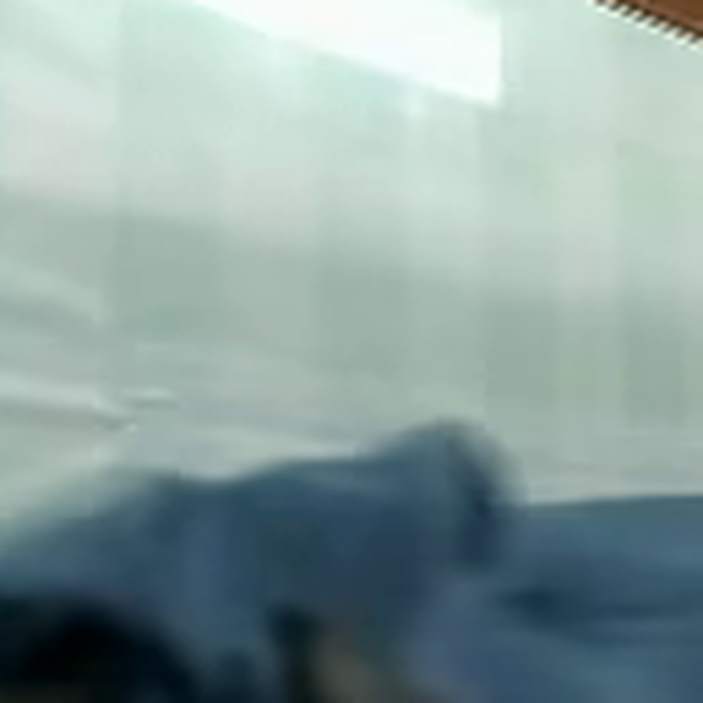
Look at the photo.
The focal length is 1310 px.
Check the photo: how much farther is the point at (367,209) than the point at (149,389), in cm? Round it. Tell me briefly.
7cm farther.
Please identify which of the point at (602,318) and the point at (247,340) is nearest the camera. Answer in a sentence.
It's the point at (247,340).
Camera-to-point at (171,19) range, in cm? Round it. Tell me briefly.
43cm.
